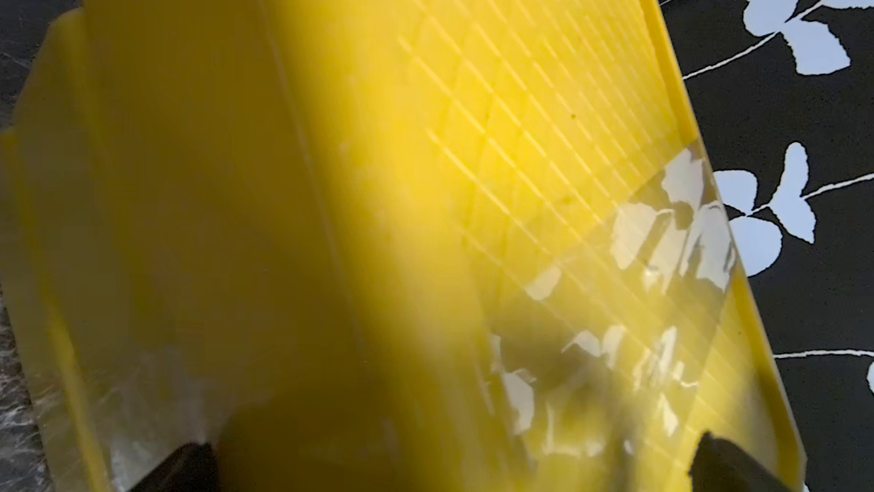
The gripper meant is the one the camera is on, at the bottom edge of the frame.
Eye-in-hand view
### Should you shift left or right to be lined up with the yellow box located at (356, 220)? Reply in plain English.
Left for the yellow box.

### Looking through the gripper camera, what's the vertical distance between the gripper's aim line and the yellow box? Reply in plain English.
Jog 2.2 in up.

